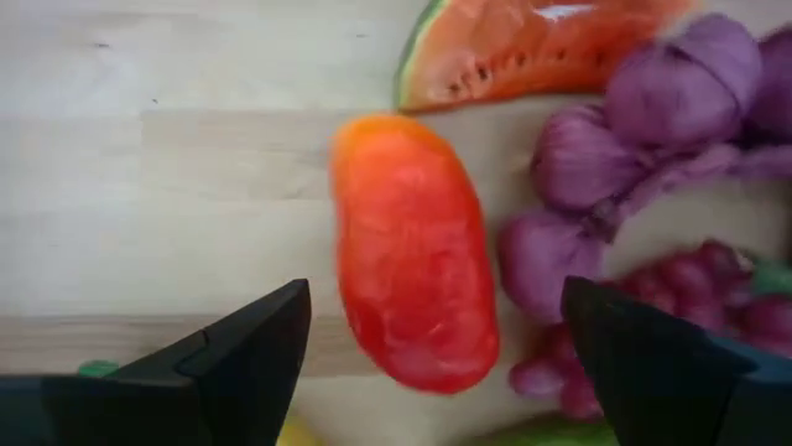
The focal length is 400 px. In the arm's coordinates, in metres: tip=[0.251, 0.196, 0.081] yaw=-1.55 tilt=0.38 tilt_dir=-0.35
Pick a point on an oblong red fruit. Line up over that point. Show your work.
Oblong red fruit: at (415, 248)
Where the gripper would land: (410, 278)
Offset right in the image ≈ 0.001 m
Offset up in the image ≈ 0.011 m
Image right, in the arm's axes = (cos(yaw), sin(yaw)) = (cos(-1.55), sin(-1.55)) = (0.021, -1.000)
Image up, in the arm's axes = (-sin(yaw), cos(yaw)) = (1.000, 0.021)
Move = offset right * image right + offset up * image up = 0.001 * (0.021, -1.000) + 0.011 * (1.000, 0.021) = (0.011, -0.001) m
New position = tip + move = (0.251, 0.196) + (0.011, -0.001) = (0.262, 0.195) m
Distance to move = sqrt(0.011^2 + (-0.001)^2) = 0.011 m
Lined up already (within 0.02 m)? 0.011 < 0.02, so yes
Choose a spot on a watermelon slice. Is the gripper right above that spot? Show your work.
Watermelon slice: at (532, 45)
Where the gripper would land: (410, 278)
Offset right in the image ≈ 0.060 m
Offset up in the image ≈ 0.102 m
Image right, in the arm's axes = (cos(yaw), sin(yaw)) = (cos(-1.55), sin(-1.55)) = (0.021, -1.000)
Image up, in the arm's axes = (-sin(yaw), cos(yaw)) = (1.000, 0.021)
Move = offset right * image right + offset up * image up = 0.060 * (0.021, -1.000) + 0.102 * (1.000, 0.021) = (0.103, -0.058) m
New position = tip + move = (0.251, 0.196) + (0.103, -0.058) = (0.354, 0.138) m
Distance to move = sqrt(0.103^2 + (-0.058)^2) = 0.118 m
Lined up (within 0.02 m)? 0.118 >= 0.02, so no
